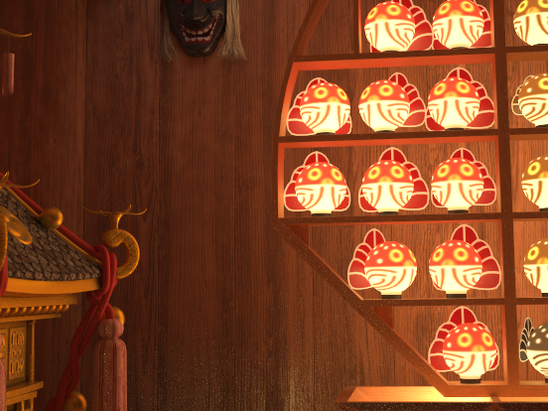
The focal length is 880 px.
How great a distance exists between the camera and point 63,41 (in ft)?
9.68

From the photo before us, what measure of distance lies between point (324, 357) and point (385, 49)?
3.56ft

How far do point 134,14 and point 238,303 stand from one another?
1088 millimetres

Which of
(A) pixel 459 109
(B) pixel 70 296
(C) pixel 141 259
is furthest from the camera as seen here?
(C) pixel 141 259

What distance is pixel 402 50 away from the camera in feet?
8.03

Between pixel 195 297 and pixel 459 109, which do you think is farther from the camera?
pixel 195 297

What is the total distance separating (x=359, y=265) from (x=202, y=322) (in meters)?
0.81

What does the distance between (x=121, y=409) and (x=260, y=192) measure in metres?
1.38

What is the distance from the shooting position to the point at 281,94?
2.37 metres

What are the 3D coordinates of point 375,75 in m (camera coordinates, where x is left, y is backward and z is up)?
(-0.35, -2.97, 0.44)

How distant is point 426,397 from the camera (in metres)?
2.44

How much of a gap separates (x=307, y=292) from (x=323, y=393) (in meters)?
0.34

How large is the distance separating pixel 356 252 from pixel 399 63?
533mm

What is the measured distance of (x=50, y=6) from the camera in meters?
2.85

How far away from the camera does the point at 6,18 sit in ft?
8.38

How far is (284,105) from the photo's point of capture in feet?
7.84

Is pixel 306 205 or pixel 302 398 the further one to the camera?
pixel 302 398

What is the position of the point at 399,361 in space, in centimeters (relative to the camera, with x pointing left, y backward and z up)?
(-41, -287, -51)

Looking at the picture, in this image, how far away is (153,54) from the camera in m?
3.11

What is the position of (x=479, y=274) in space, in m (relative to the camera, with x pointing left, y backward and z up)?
(-0.54, -2.27, -0.18)

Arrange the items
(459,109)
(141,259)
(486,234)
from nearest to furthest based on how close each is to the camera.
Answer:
(459,109) < (486,234) < (141,259)

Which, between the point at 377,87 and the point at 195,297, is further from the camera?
the point at 195,297

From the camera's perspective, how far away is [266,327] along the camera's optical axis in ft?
9.70
